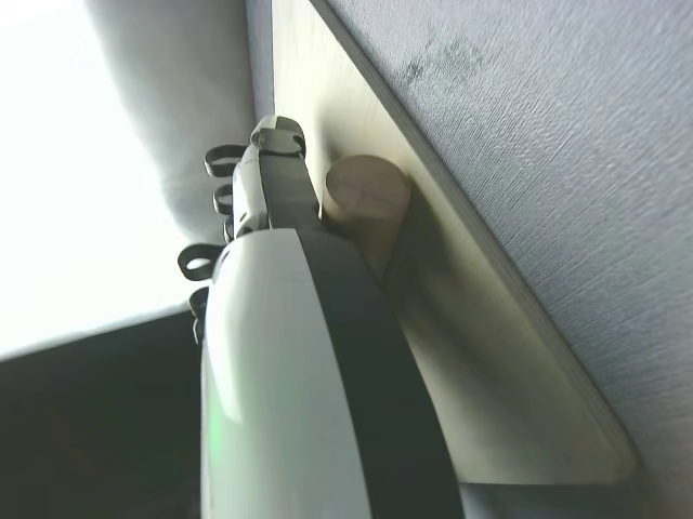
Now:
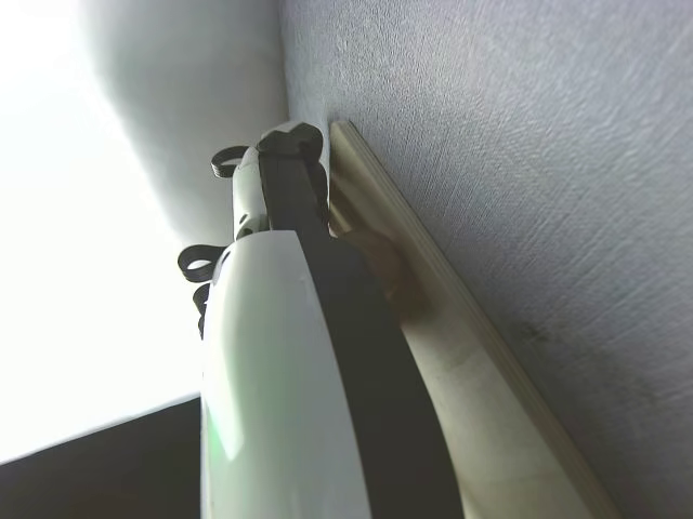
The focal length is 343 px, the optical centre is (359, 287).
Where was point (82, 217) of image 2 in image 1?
[32, 83]
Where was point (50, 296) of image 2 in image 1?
out of view
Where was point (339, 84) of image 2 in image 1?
out of view
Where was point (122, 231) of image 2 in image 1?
[73, 106]
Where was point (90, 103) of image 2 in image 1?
out of view
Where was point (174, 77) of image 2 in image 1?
out of view
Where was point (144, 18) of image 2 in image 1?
out of view
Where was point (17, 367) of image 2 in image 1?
out of view
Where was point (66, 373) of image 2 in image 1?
[13, 275]
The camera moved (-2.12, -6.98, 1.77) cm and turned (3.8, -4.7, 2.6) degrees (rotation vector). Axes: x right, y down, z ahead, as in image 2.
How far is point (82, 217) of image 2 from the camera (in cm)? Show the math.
Match in image 1: (32, 83)
Lens distortion: too large to triangulate
Depth ≈ 24.1 cm
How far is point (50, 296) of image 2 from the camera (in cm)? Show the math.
Match in image 1: out of view, so can't triangulate
Depth ≈ 28.8 cm
